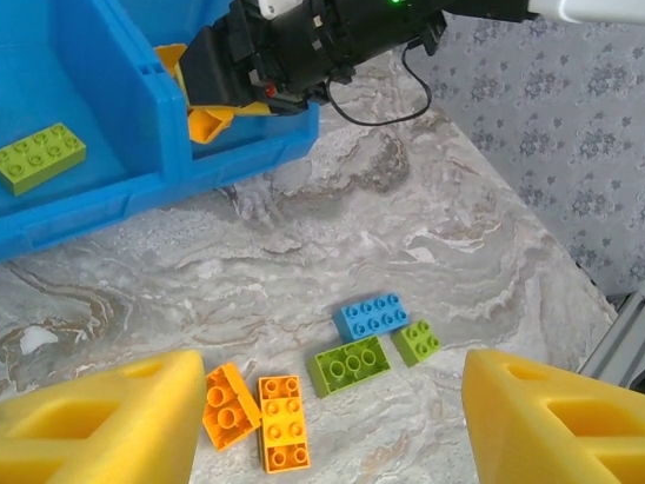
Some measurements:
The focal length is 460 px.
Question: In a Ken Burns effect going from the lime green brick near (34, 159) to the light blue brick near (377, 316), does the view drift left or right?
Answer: right

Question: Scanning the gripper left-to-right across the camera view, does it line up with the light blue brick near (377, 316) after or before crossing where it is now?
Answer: after

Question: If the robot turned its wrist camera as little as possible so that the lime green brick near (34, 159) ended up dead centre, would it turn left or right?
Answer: left

